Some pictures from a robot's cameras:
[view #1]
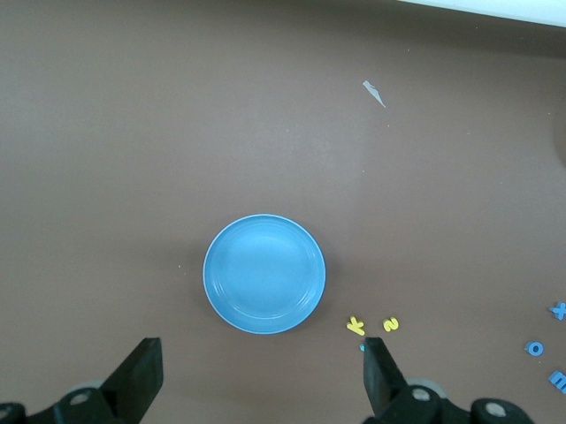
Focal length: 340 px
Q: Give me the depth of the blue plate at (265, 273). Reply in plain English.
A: Close to 57cm.
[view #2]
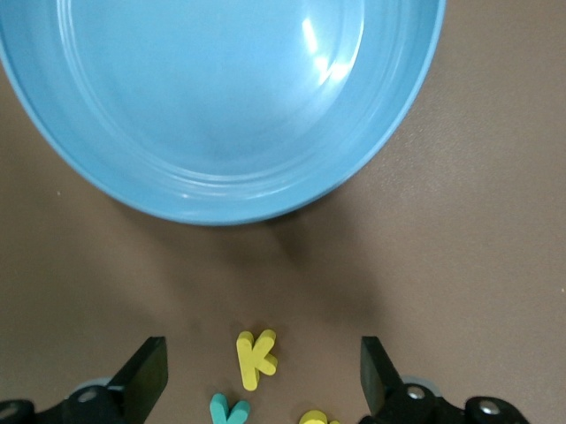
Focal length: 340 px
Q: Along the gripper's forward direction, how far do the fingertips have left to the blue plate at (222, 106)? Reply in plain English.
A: Around 2cm to go.
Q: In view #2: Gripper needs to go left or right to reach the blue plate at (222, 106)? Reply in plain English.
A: The answer is left.
